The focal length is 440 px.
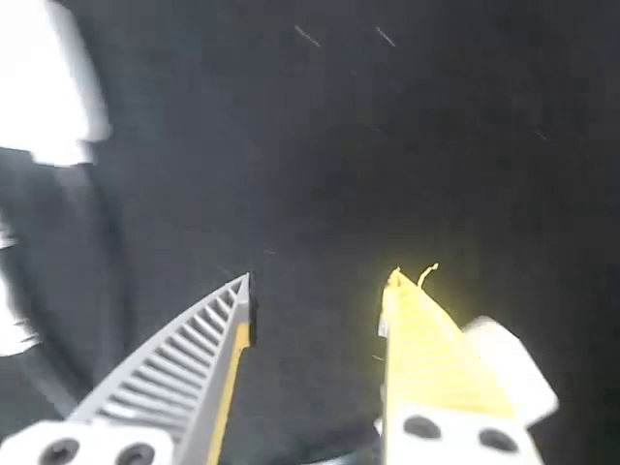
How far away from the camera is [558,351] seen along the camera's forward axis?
158 millimetres

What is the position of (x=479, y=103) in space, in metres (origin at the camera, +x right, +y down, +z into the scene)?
(0.064, -0.044, 0.157)

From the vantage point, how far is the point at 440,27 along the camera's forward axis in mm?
157

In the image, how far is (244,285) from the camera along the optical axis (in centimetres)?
12.2

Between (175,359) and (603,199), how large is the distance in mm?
151

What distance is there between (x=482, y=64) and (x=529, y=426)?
13.1cm

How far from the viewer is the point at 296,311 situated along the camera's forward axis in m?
0.167

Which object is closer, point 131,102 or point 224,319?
point 224,319

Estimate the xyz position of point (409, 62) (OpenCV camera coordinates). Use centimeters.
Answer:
(4.0, -5.9, 15.9)

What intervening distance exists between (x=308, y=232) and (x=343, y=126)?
0.136ft

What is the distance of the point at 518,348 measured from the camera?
15.8cm

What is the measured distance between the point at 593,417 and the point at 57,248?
0.685 feet

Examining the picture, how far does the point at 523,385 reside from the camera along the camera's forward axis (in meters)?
0.157

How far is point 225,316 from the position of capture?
0.111 meters

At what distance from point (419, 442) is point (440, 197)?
10.4cm

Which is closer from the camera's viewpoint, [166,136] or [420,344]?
[420,344]

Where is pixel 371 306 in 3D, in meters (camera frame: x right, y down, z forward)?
(0.027, 0.030, 0.164)

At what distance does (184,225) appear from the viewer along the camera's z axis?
169 mm

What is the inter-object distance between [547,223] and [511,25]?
0.231 ft

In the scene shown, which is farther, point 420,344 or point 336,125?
point 336,125

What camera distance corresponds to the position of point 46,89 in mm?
151
